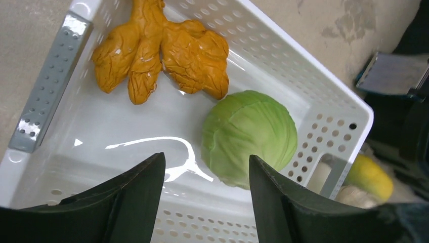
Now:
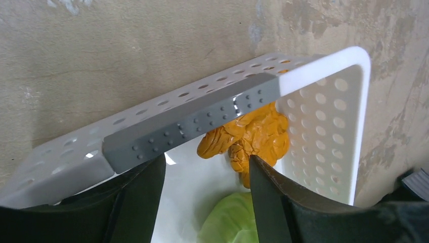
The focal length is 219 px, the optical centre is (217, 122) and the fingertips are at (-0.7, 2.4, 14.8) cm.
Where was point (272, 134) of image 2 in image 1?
[189, 43]
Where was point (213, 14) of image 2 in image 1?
out of view
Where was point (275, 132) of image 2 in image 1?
[192, 39]
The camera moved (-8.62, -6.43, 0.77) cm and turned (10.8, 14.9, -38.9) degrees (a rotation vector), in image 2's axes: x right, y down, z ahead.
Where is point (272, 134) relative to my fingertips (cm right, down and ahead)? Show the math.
Same point in image 1: (189, 43)
Lens distortion: small
Without the rotation = (189, 43) rotated by (-10.8, -14.9, 38.9) degrees = (179, 64)
Shift in x = 179 - 272 = -93 px
Pixels from centre = 179 - 217 = -38 px
Depth = (focal length * move right - pixels from centre * move ahead) / shift = (219 * (-8.62) - (-38) * 0.77) / (-93) = (-1887.78 - (-29.26)) / (-93) = -1858.52 / (-93) = 20.0 cm
Right of the camera = (x - centre x) * depth / focal length = (272 - 217) * 20.0 / 219 = 5.0 cm
Down from the camera = (y - centre y) * depth / focal length = (134 - 122) * 20.0 / 219 = 1.1 cm
Offset = (right, down, depth) - fingertips = (5.0, 1.1, 20.0) - (-0.7, 2.4, 14.8) = (5.7, -1.3, 5.2) cm
If I closed now, would that point be between the fingertips? no
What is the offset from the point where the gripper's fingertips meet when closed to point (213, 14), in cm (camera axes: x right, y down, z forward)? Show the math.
Same point in image 1: out of view, so can't triangulate
Depth by eye: about 15.8 cm
Right of the camera = (x - centre x) * depth / focal length = (213 - 217) * 15.8 / 219 = -0.3 cm
Down from the camera = (y - centre y) * depth / focal length = (14 - 122) * 15.8 / 219 = -7.8 cm
Offset = (right, down, depth) - fingertips = (-0.3, -7.8, 15.8) - (-0.7, 2.4, 14.8) = (0.4, -10.2, 1.0) cm
If I closed now, would that point be between the fingertips? no
